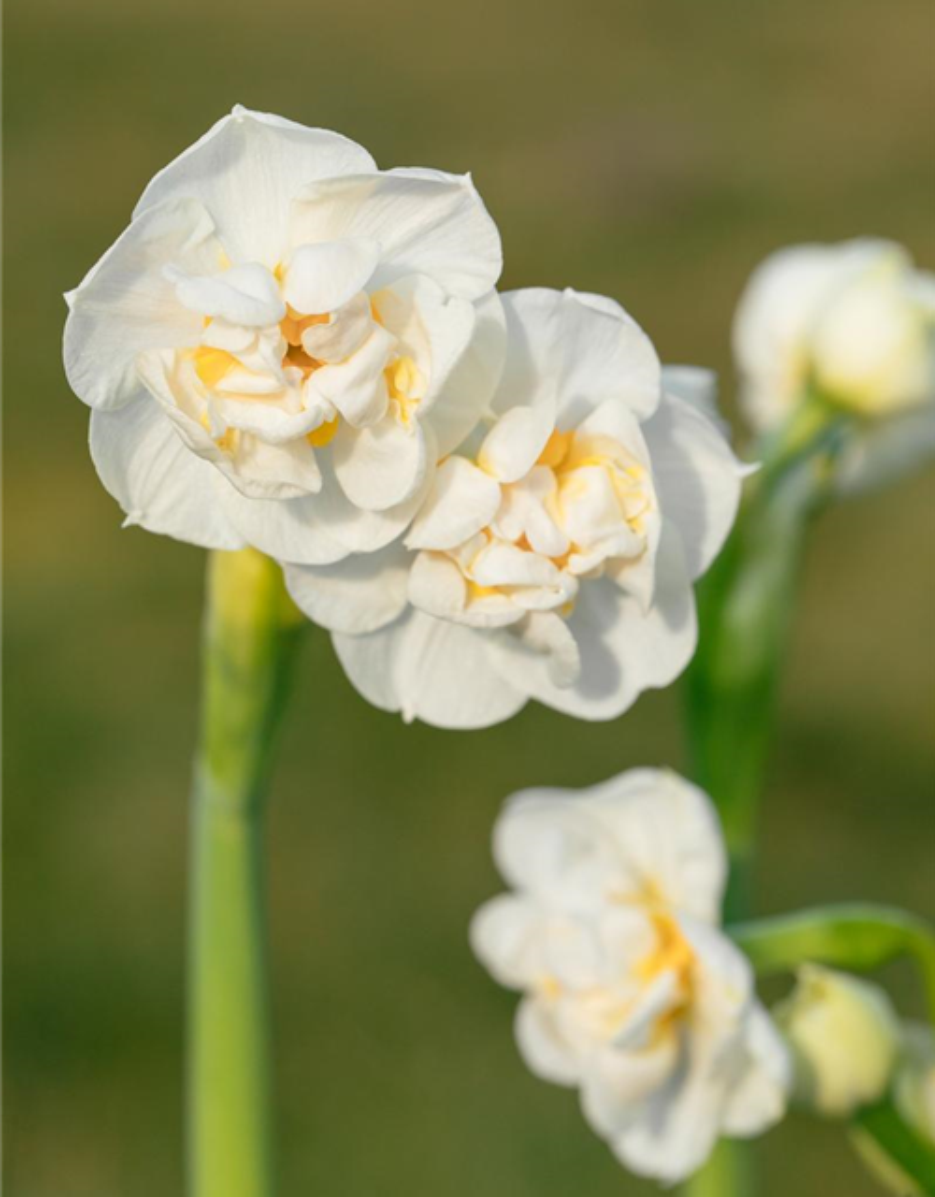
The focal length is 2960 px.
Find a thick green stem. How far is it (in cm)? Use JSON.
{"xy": [750, 677], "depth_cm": 33.5}
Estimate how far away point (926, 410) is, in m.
0.37
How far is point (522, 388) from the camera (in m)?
0.26
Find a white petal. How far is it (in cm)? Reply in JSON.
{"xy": [255, 178], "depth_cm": 25.9}
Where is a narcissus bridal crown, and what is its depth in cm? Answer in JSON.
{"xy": [402, 429], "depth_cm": 25.4}
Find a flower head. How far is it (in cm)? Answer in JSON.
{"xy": [545, 533], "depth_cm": 25.8}
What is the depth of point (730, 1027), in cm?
29.5
